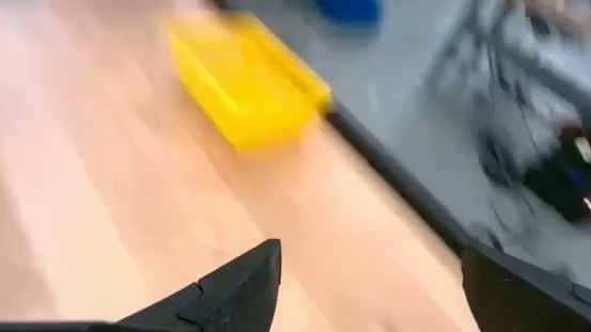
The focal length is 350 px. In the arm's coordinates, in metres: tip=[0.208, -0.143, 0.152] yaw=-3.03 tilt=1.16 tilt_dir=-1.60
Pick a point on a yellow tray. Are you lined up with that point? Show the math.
Yellow tray: pixel (255, 89)
Spot straight below the gripper: below the image
Gap right in the image ≈ -0.064 m
Gap up in the image ≈ 0.316 m
Image right, in the arm's axes = (cos(yaw), sin(yaw)) = (cos(-3.03), sin(-3.03)) = (-0.994, -0.111)
Image up, in the arm's axes = (-sin(yaw), cos(yaw)) = (0.111, -0.994)
Move = gap right × image right + gap up × image up = -0.064 × (-0.994, -0.111) + 0.316 × (0.111, -0.994) = (0.099, -0.307) m
Target = tip + move = (0.208, -0.143) + (0.099, -0.307) = (0.307, -0.450) m
Distance to move = √(0.099² + (-0.307)²) = 0.323 m
Lined up (within 0.02 m)? 0.323 ≥ 0.02, so no
